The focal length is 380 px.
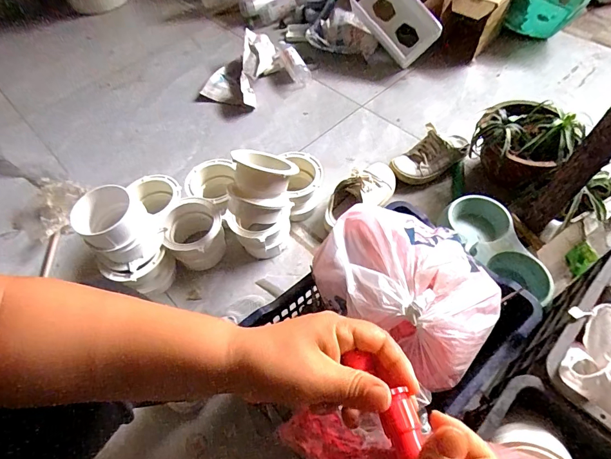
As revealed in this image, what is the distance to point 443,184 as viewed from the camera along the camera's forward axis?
1.027 m

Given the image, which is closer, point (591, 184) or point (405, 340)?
point (405, 340)

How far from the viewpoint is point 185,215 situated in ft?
2.868

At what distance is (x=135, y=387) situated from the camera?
0.880 ft

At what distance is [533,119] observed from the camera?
923 millimetres

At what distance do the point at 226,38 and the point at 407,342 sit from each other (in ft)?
4.483

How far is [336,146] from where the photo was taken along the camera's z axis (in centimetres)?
113.5

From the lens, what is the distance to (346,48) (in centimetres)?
139.7

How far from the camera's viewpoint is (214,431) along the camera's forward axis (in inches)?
28.12

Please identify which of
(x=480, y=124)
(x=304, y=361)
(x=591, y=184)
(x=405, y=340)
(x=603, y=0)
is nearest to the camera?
(x=304, y=361)

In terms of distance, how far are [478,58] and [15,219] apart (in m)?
1.565

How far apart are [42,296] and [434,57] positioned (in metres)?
1.397

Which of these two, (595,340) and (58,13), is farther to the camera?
(58,13)

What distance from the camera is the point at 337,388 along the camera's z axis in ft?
0.788

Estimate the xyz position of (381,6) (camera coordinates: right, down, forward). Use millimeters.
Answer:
(280, -818, 1379)

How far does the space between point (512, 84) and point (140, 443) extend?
1.475 metres

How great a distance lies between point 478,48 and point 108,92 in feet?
4.258

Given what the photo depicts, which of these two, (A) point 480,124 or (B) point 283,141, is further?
(B) point 283,141

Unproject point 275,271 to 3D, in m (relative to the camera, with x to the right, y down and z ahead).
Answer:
(-0.072, 0.100, 0.907)

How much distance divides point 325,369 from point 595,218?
0.893 m

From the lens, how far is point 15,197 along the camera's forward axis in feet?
3.397

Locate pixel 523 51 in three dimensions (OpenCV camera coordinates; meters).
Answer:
(0.798, -0.652, 1.377)

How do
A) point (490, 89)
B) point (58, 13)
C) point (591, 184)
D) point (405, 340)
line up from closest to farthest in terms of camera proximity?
point (405, 340)
point (591, 184)
point (490, 89)
point (58, 13)
